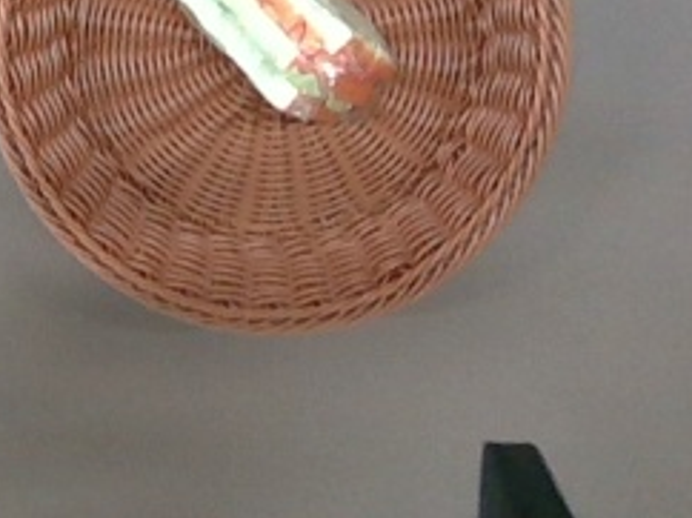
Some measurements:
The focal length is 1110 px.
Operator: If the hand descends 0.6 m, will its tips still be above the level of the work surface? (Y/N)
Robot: N
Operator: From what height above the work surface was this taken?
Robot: Approximately 0.606 m
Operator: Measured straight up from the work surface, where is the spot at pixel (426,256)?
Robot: Approximately 0.048 m
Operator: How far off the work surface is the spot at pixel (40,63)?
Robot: Approximately 0.032 m
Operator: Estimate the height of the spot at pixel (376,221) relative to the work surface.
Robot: Approximately 0.021 m
